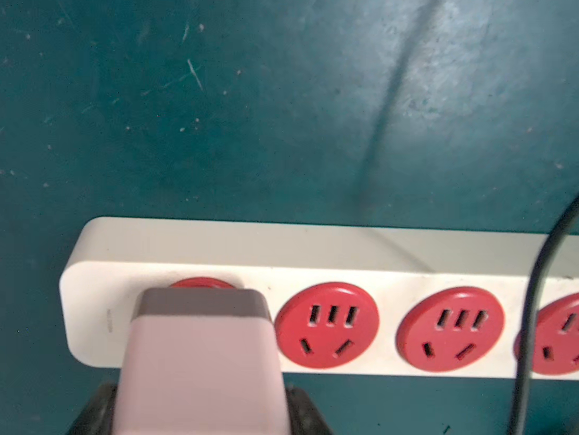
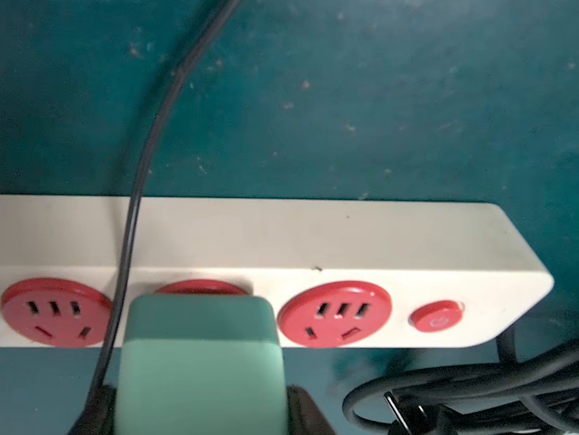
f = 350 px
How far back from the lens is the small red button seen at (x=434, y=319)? Roughly 123 millimeters
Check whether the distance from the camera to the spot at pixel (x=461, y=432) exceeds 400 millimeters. No
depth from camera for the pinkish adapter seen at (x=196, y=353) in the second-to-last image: Roughly 84 millimeters
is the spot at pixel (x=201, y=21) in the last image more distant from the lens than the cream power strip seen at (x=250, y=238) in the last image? No
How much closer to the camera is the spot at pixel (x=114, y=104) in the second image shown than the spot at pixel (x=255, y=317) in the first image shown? 21 millimeters
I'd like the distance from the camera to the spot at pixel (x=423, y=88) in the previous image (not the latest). Roughly 125 millimeters
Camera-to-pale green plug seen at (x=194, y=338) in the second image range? Roughly 84 millimeters
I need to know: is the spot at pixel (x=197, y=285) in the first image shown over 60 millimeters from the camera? Yes
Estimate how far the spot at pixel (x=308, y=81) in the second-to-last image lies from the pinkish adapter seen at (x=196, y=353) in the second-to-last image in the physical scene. Roughly 81 millimeters
